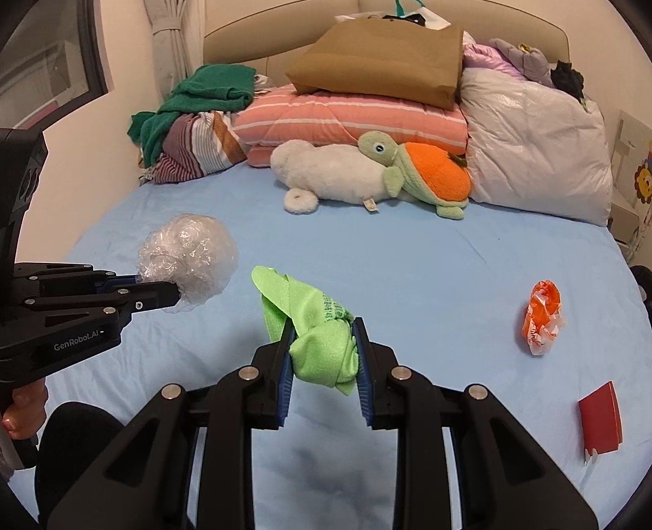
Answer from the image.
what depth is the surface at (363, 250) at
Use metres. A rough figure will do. Maybe 0.42 metres.
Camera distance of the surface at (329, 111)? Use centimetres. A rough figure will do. Its depth is about 53 centimetres.
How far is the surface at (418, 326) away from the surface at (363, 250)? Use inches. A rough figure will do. Looks like 6 inches.
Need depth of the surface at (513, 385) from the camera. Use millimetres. Around 225 millimetres.
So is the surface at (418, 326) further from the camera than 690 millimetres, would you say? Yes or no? no
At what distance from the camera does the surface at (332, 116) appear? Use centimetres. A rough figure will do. Looks like 53 centimetres.
